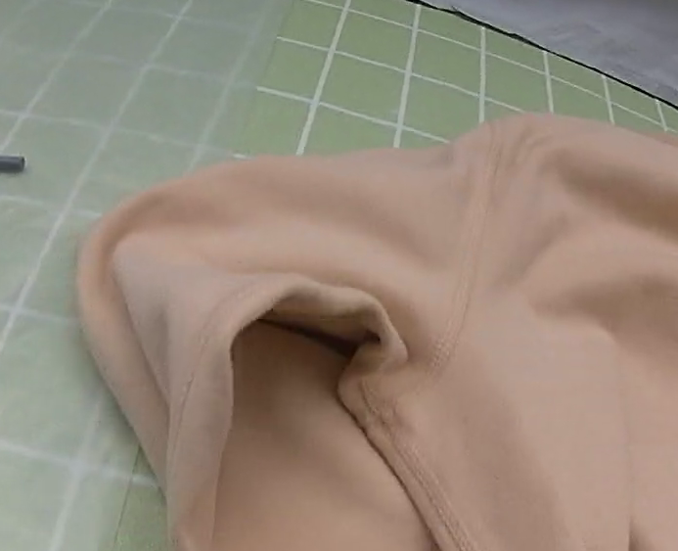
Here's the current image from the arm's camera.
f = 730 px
The distance of the surface at (241, 21) from the surface at (443, 480) is about 25.5 centimetres.
The surface at (392, 18) lies at roughly 38.9 centimetres from the camera.
The depth of the surface at (443, 480) is 20.1 centimetres.
Measured from the camera, the surface at (528, 427) is 20.5 centimetres away.
By my estimate, the surface at (293, 27) is 36.0 centimetres from the camera.
